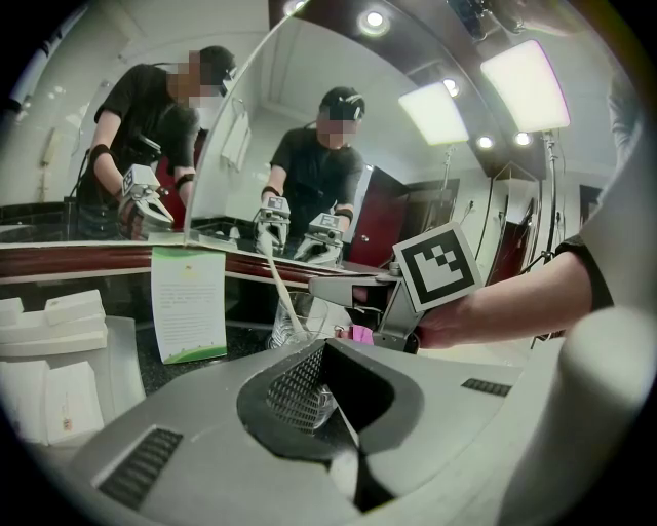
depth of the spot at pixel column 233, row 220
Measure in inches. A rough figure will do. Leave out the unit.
55
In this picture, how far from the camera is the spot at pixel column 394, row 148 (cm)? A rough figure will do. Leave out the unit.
145
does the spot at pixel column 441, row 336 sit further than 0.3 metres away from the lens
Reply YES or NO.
NO
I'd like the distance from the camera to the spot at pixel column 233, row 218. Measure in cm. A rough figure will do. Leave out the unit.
138
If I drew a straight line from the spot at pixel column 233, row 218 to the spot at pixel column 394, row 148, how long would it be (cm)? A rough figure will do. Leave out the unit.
190
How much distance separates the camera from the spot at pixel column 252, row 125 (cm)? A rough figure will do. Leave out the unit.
117
